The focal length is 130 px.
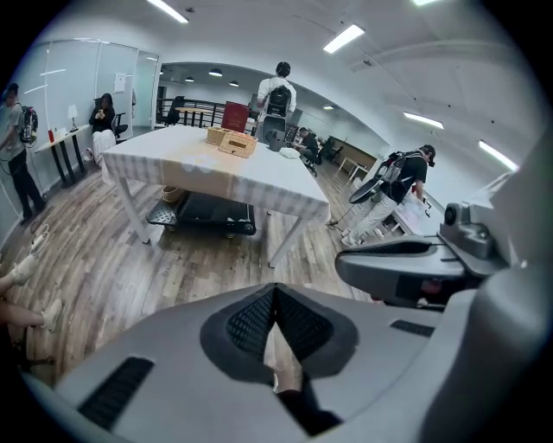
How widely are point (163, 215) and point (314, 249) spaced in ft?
4.643

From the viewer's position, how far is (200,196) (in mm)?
1067

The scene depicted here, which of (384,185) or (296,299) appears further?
(384,185)

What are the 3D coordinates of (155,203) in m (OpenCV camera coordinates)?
(-1.175, -0.178, 1.000)

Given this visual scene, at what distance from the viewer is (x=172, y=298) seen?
0.607 m

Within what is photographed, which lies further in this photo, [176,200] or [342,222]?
[342,222]

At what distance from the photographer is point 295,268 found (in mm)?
1108

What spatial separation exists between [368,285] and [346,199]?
3.412 metres

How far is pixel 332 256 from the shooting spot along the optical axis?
1.388 m

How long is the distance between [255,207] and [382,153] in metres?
5.414

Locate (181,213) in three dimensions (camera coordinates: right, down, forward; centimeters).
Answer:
(-72.5, -6.7, 87.2)

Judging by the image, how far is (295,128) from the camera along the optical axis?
11.064ft

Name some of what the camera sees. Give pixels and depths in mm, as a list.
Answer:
- dark red box (236, 115): 729 mm
- low black trolley (204, 212): 959 mm

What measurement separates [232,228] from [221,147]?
1.904 feet

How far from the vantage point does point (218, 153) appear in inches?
22.57

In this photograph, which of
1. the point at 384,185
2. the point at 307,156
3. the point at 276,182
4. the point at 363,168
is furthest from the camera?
the point at 363,168

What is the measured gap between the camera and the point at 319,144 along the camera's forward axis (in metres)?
3.327

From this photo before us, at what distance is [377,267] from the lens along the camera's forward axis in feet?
0.248
